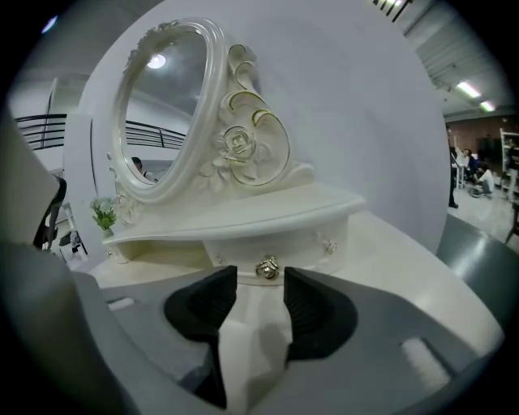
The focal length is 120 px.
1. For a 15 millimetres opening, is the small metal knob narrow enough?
No.
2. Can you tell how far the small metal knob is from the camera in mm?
123 millimetres.
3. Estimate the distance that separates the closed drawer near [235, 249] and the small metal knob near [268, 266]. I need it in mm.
40 millimetres.
